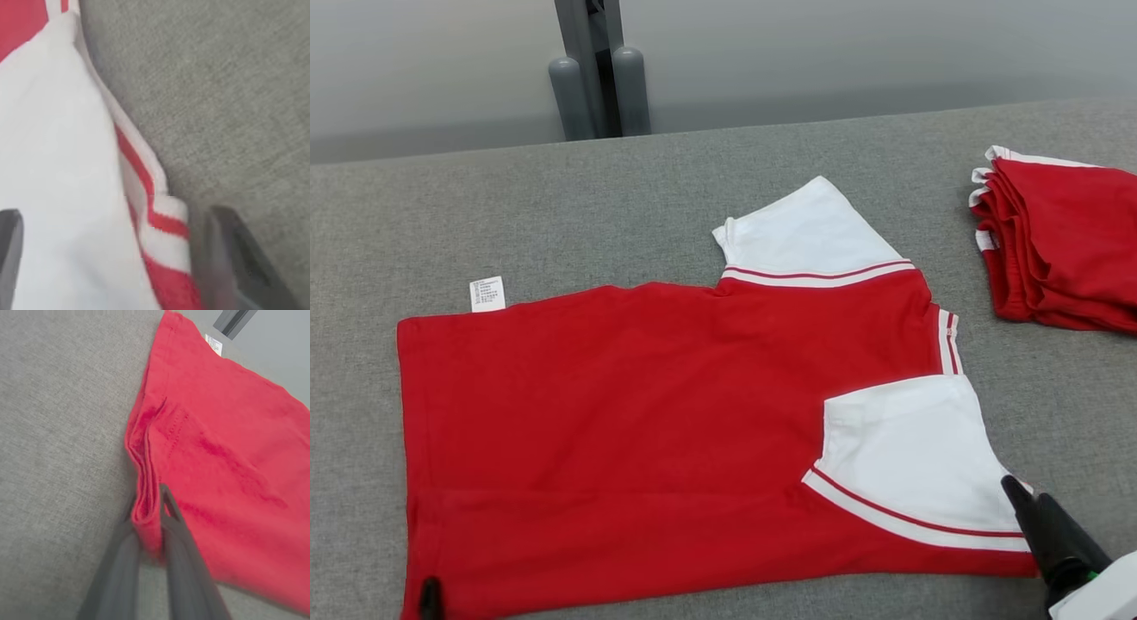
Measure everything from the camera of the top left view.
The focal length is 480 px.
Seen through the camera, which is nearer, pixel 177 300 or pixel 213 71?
pixel 177 300

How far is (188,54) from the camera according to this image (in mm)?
133

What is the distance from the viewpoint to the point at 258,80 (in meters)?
0.12

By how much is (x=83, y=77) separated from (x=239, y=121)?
49 mm

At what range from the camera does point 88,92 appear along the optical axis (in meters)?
0.14

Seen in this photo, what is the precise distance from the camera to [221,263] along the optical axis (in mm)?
89

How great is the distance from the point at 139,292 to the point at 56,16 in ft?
0.33

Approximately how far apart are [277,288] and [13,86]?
0.11 meters

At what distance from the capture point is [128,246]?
0.11m

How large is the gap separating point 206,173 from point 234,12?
0.143ft

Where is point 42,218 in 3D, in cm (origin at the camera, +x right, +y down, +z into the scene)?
(-3.1, 1.8, 13.0)

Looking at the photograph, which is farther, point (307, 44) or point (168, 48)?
point (168, 48)

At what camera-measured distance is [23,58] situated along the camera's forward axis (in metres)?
0.16

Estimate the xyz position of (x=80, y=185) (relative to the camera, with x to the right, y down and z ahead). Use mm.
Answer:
(-20, 8, 125)

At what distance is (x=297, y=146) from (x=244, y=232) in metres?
0.02

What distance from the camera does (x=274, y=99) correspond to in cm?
11.4

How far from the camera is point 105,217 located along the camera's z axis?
11.7cm

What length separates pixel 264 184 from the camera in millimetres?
110

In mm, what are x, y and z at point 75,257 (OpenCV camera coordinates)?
(-20, 26, 118)

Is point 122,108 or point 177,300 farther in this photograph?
point 122,108

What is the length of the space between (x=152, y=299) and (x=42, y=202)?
0.04 m
